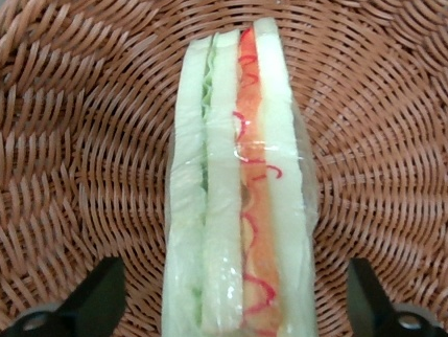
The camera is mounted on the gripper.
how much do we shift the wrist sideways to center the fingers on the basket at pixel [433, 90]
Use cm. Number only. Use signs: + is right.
+10.4

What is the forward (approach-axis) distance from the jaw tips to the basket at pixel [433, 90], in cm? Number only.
7.1

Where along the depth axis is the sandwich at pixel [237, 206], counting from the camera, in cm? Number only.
13.7

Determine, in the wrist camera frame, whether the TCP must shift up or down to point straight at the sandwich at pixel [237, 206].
up

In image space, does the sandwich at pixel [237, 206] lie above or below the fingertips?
above

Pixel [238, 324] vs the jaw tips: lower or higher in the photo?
lower

